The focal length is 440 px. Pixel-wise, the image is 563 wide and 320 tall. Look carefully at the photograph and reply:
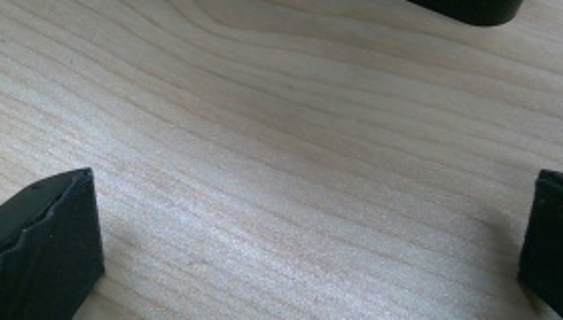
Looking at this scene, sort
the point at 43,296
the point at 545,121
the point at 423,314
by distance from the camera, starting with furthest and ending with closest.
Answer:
the point at 545,121
the point at 423,314
the point at 43,296

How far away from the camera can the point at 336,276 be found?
96 millimetres

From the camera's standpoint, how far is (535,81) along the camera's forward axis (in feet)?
0.393

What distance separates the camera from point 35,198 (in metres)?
0.070

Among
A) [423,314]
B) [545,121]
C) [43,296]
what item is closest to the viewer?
[43,296]

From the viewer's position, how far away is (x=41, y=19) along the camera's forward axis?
5.05 inches

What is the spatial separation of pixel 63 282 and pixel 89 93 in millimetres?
62

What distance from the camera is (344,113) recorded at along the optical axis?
0.375 ft

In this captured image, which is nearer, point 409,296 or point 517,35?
point 409,296

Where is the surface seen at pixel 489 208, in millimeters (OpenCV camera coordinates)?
(49, 11, 103)

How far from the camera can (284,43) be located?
12.5cm

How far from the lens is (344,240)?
99 millimetres

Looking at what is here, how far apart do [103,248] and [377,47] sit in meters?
0.089

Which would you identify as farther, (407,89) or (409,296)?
(407,89)

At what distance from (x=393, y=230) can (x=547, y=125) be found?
0.169 ft

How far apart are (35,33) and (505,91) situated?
13.4 cm

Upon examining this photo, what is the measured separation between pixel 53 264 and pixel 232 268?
0.126ft

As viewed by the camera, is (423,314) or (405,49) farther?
(405,49)

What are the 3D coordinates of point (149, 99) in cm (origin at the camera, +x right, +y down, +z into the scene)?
(-3.5, -1.6, 11.6)

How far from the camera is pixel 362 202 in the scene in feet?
0.340

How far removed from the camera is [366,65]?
121mm

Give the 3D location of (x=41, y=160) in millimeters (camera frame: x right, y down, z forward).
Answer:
(-60, 0, 108)

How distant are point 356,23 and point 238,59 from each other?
37 mm
